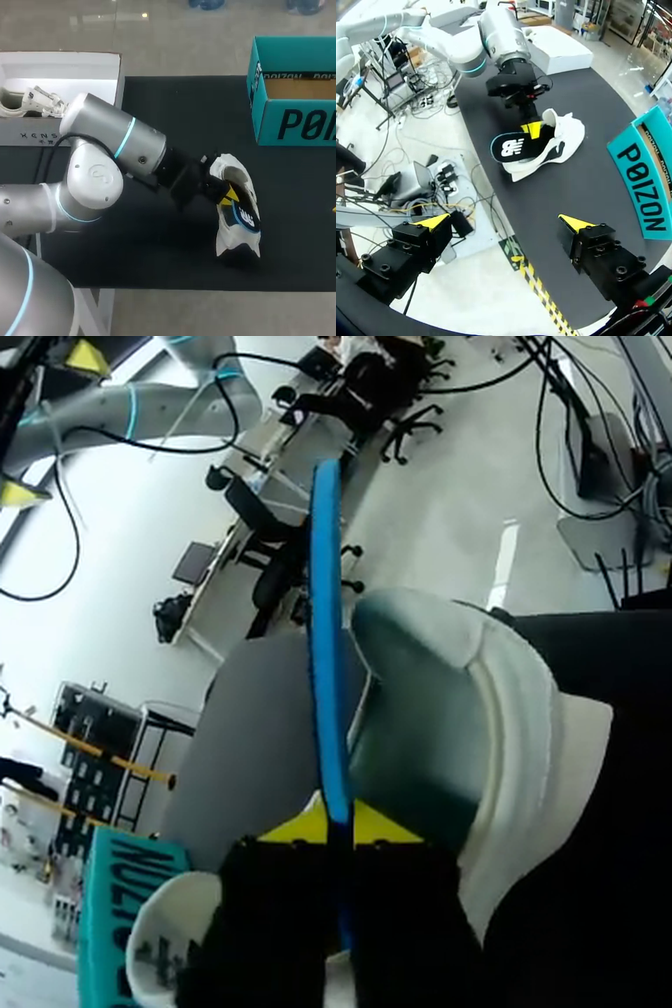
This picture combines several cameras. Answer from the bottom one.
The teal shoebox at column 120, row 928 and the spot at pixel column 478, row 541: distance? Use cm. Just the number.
168
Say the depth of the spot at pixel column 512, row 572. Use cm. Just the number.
123
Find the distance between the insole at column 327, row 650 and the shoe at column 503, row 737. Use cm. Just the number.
7
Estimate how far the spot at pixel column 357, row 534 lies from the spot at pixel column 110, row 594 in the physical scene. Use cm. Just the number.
206
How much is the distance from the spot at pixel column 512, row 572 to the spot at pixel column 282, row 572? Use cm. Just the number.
137
